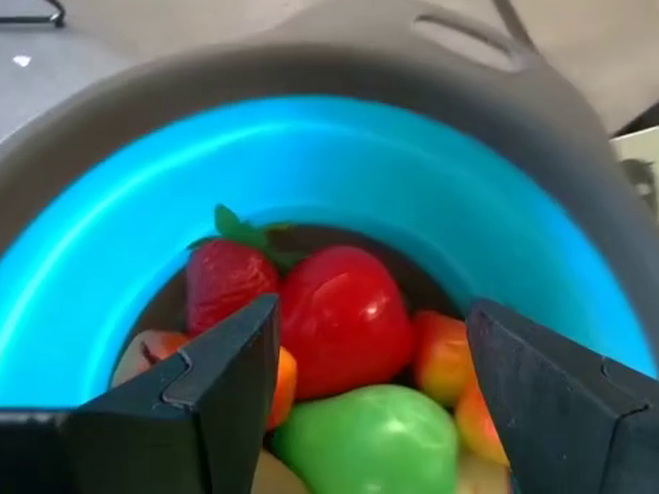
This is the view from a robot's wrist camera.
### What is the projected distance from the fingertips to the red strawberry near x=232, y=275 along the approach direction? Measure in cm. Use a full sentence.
The approach-axis offset between the TCP and the red strawberry near x=232, y=275 is 4.1 centimetres.

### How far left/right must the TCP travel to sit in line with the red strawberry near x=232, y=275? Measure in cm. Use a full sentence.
To be in line with the red strawberry near x=232, y=275, the fingertips should slide 4.3 centimetres to the left.

